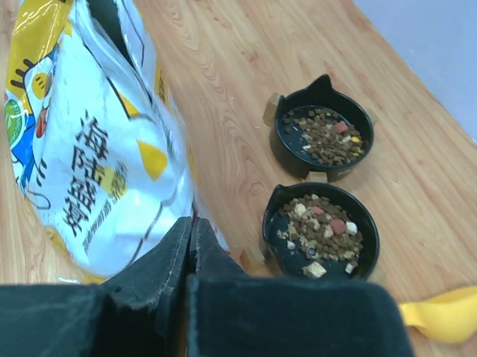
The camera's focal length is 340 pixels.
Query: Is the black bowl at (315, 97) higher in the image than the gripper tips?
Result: Yes.
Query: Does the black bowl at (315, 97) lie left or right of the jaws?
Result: Right.
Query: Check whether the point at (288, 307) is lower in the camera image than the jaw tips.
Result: Yes.
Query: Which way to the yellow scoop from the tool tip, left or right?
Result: Right.
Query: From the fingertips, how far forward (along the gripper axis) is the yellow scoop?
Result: 3.2 cm.
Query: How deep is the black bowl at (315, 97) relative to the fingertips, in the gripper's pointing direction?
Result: 31.7 cm.
